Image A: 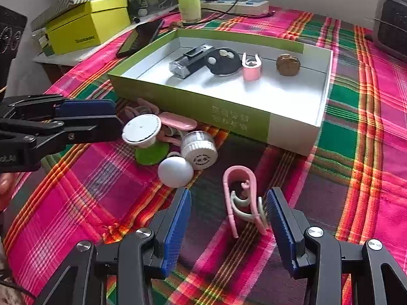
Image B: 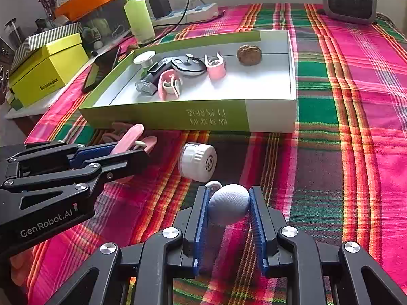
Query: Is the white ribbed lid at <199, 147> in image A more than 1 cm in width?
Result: Yes.
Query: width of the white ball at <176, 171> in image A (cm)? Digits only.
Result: 2.4
